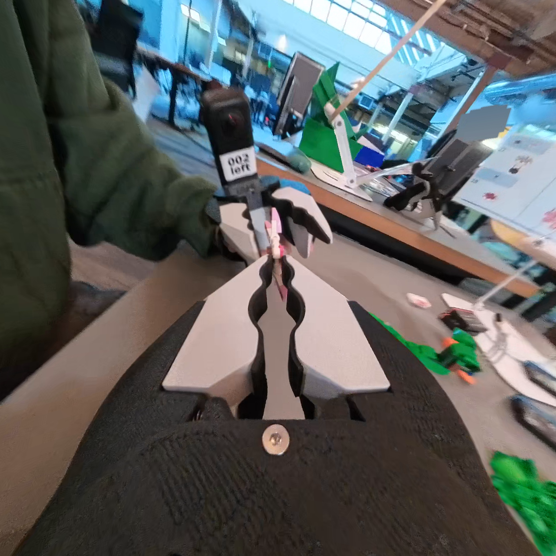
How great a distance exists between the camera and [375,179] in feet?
3.470

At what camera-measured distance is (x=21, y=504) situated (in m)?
0.110

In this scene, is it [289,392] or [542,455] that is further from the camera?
[542,455]

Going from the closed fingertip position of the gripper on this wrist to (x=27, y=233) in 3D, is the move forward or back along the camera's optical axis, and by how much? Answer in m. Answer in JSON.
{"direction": "forward", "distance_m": 0.048}

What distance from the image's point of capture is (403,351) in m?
0.074

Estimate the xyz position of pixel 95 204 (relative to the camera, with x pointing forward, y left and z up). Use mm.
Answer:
(297, 232, 94)

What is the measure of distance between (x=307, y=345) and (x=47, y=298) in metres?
0.282

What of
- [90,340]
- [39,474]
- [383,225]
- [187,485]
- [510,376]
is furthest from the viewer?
[383,225]

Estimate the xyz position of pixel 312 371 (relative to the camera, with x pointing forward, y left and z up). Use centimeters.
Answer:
(6.8, -1.0, -2.7)

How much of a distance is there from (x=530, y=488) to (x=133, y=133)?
554 millimetres

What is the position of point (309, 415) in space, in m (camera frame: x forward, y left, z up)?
(0.193, -0.027, -0.114)

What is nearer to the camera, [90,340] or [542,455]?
[90,340]

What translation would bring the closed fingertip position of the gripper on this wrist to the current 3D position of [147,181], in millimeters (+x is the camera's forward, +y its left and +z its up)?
(149, 168, 112)

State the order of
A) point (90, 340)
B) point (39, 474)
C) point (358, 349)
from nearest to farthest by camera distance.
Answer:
point (358, 349) → point (39, 474) → point (90, 340)

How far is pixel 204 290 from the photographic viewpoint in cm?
25.8

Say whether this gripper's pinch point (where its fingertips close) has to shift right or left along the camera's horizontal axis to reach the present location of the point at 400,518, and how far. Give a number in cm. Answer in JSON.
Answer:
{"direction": "right", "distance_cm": 2.1}

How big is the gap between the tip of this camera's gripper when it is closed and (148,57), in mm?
4656

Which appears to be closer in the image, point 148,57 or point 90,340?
point 90,340

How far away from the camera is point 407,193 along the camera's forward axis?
617 mm

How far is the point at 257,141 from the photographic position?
54.9 cm

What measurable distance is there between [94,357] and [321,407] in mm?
176

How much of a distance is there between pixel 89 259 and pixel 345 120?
125.4cm

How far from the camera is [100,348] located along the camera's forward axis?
175mm

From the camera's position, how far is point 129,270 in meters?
1.153

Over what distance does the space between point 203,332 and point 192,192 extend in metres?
0.261

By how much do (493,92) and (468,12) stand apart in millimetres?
1512

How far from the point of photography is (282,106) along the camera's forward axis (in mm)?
1338
